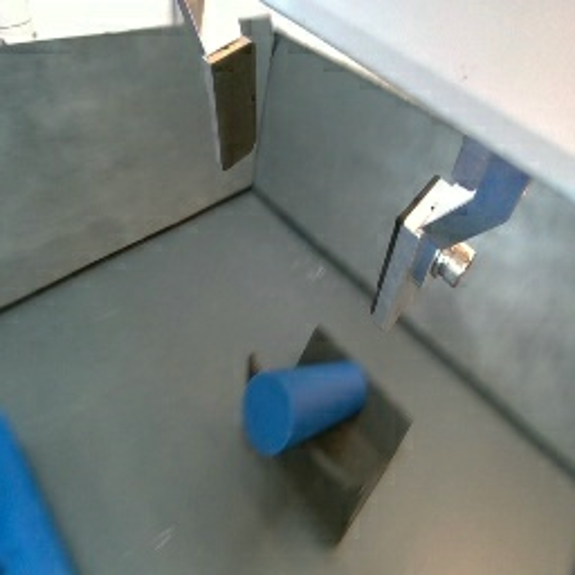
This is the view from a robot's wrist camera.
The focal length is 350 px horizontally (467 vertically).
What depth does the camera see the spot at pixel [140, 317] at, in cm? No need to be exact. 41
At what distance from the camera does the spot at pixel [315, 391] appear, in cm? No need to be exact. 25
Give the depth of the spot at pixel [349, 270] relative to the camera. [cm] No need to be exact. 49
What's the distance to the spot at pixel [120, 349] from the camera position, in cm? No need to be exact. 38
